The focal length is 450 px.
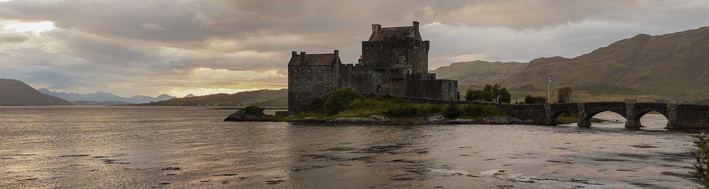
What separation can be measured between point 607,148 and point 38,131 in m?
70.3

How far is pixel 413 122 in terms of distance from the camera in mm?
74564

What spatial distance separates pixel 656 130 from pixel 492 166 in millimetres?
46430

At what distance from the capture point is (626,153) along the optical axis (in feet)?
102

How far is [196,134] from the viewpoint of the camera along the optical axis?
56580mm

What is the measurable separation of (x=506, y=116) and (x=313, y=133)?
38416mm

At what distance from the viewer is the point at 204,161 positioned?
28.5m

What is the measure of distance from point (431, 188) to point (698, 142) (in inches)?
432

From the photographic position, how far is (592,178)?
19.9m

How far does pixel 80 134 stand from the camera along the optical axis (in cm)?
5994

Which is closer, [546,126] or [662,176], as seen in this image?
[662,176]

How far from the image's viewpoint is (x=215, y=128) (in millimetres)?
69662

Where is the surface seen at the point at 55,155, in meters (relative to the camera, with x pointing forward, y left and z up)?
(33.62, 21.37, -4.40)

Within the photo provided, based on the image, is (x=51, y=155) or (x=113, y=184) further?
(x=51, y=155)

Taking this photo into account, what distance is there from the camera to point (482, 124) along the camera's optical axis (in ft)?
232

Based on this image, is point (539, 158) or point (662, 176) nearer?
point (662, 176)

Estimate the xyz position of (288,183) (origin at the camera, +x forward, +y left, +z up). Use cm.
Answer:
(1961, 282, -384)

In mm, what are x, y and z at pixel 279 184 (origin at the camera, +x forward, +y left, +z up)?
(19525, 3188, -3839)

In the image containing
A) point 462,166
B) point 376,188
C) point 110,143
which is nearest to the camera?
point 376,188

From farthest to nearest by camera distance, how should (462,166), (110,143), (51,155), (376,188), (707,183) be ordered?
(110,143) → (51,155) → (462,166) → (376,188) → (707,183)

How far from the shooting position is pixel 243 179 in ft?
68.6

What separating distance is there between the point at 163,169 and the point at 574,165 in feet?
74.5

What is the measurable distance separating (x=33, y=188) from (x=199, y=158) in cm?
1150
